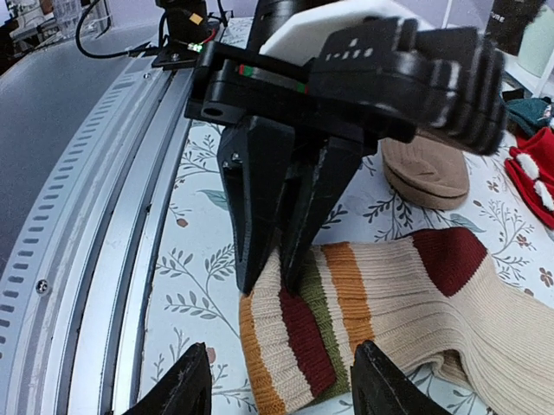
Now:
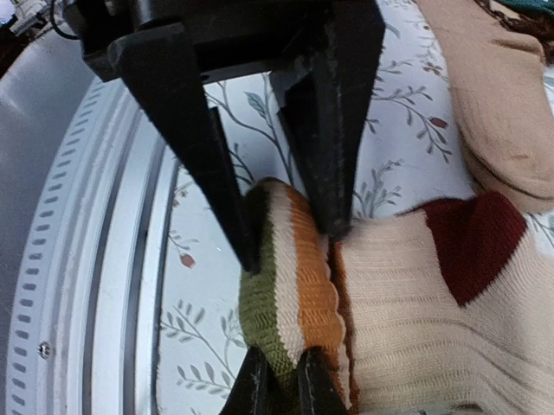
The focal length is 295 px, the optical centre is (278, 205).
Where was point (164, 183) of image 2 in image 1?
[167, 173]
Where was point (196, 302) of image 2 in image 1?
[186, 249]
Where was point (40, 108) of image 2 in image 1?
[49, 107]
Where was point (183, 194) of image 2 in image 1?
[182, 181]
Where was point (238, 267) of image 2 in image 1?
[220, 228]
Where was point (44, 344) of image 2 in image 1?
[42, 282]
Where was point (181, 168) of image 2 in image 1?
[181, 165]
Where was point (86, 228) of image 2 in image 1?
[96, 198]
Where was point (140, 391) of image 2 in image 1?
[131, 316]
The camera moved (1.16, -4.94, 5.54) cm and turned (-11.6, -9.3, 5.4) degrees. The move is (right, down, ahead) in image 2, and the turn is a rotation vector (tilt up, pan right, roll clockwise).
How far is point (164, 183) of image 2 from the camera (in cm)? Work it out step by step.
Match in image 1: (167, 173)
Lens distortion: too large to triangulate
Depth by eye: about 16.1 cm
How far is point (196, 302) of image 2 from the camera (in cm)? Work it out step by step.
Match in image 1: (186, 249)
Lens distortion: too large to triangulate
Depth by eye: about 12.6 cm
